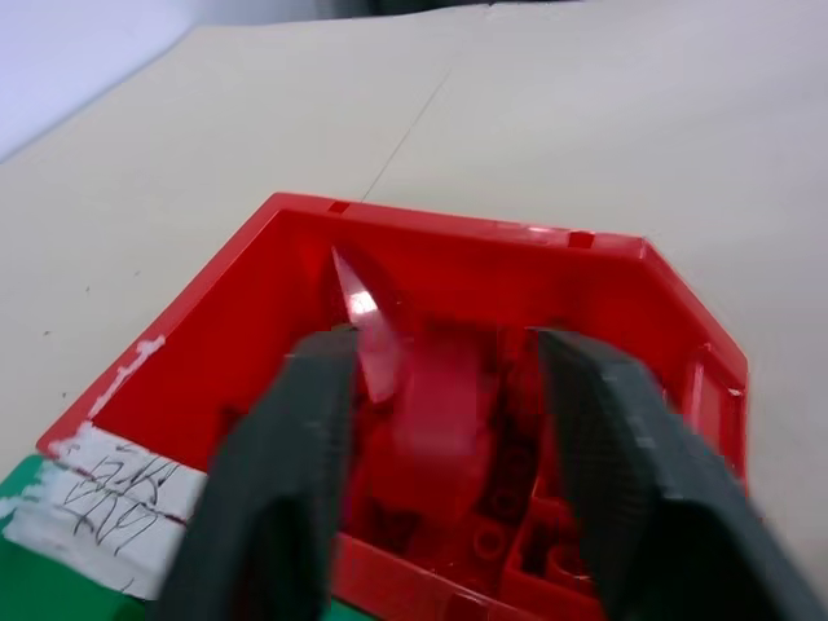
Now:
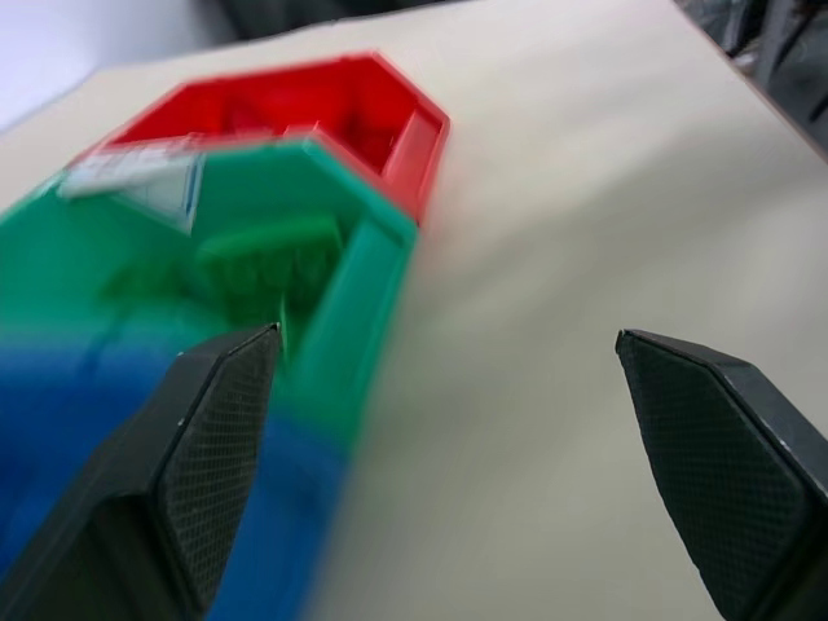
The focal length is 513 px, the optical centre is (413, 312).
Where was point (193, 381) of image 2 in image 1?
on the gripper
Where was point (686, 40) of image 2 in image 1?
out of view
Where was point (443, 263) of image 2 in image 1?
out of view
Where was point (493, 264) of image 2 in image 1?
out of view
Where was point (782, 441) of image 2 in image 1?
on the gripper
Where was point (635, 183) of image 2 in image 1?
out of view
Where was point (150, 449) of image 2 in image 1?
on the gripper
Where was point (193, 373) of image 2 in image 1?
on the gripper
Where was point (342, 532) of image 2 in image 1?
out of view
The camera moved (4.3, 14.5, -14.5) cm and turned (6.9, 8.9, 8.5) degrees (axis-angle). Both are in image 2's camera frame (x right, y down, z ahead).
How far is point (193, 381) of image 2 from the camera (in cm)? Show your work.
In image 1: it moves with the camera, so can't triangulate
Estimated depth ~ 7.0 cm
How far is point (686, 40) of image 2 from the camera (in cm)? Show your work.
In image 1: out of view, so can't triangulate
Estimated depth ~ 43.0 cm
